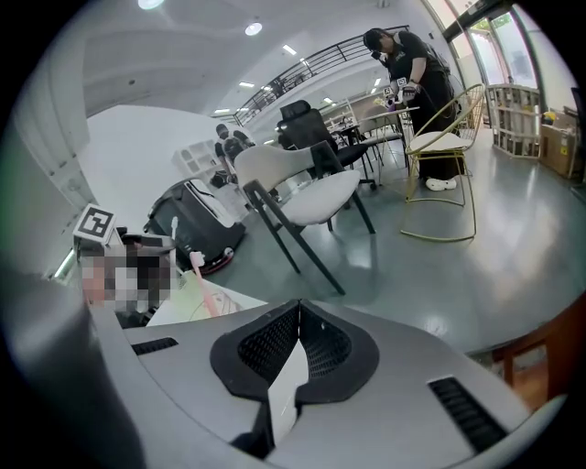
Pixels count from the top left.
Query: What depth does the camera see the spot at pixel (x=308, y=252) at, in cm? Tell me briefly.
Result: The spot at pixel (x=308, y=252) appears at a camera distance of 53.8 cm.
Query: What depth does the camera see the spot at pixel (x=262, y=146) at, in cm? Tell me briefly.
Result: The spot at pixel (x=262, y=146) appears at a camera distance of 72.1 cm.
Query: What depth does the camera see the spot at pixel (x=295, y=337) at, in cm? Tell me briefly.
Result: The spot at pixel (x=295, y=337) appears at a camera distance of 9.4 cm.
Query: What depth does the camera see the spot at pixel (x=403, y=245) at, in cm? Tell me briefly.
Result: The spot at pixel (x=403, y=245) appears at a camera distance of 66.2 cm.
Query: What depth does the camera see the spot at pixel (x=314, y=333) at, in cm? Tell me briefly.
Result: The spot at pixel (x=314, y=333) appears at a camera distance of 8.4 cm.
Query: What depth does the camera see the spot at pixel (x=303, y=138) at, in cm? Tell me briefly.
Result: The spot at pixel (x=303, y=138) appears at a camera distance of 124.9 cm.
